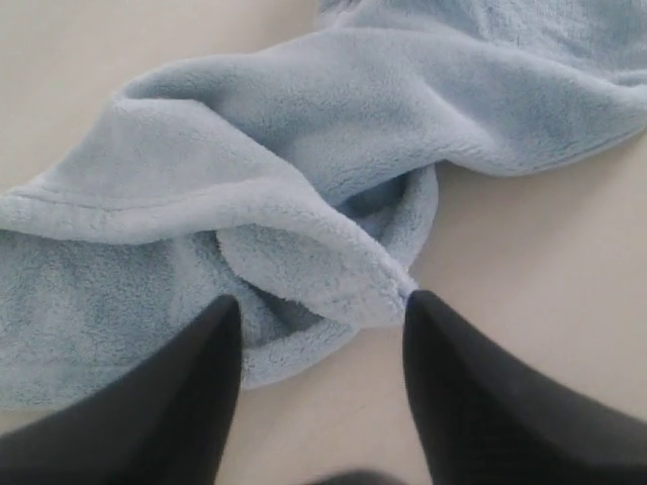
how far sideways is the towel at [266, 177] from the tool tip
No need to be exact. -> I need to move sideways to line up with the towel at [266, 177], and the move is 1 in left.
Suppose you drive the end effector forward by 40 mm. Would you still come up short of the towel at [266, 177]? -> yes
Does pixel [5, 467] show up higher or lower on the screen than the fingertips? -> In the picture, pixel [5, 467] appears lower than the fingertips.
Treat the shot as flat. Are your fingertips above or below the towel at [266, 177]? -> The fingertips appear below the towel at [266, 177] in the shot.
